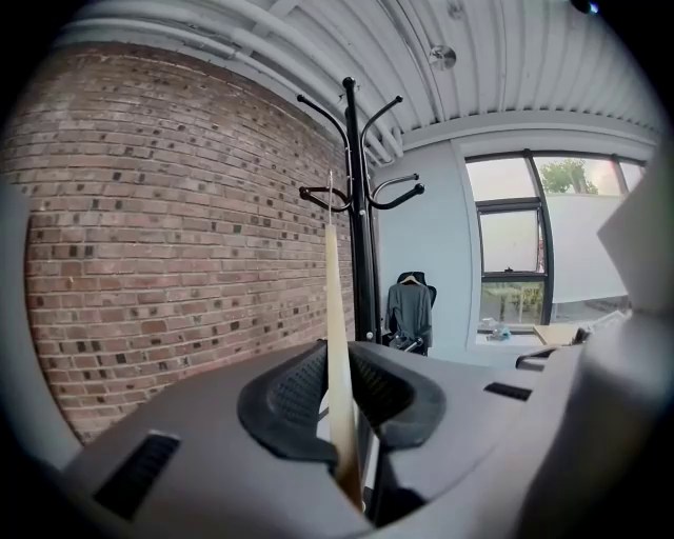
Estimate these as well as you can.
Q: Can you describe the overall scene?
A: This is an indoor room seen through a wide, curved lens, with a brick wall on the left and windows on the right. The ceiling is ridged and pale, with pipes running along it. Dark gripper parts fill the bottom of the view.
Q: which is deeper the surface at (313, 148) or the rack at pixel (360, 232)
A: the surface at (313, 148)
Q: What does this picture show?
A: It shows a gripper's view of a black coat stand in a room, with a pale, narrow object between the gripper's jaws.
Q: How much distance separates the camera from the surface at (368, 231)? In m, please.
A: ~0.31 metres
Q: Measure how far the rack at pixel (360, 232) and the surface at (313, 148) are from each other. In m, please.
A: ~1.20 metres
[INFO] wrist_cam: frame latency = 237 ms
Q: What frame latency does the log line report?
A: The reported frame latency is 237 ms.
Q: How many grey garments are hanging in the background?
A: There is one grey garment.
